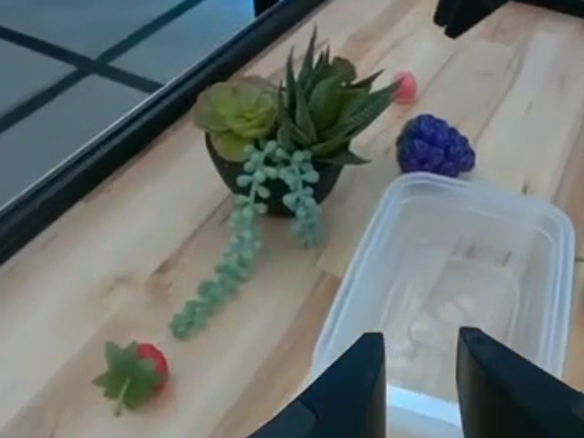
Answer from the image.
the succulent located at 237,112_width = 2.3 inches
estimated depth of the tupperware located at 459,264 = 14.9 inches
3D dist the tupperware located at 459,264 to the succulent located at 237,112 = 7.2 inches
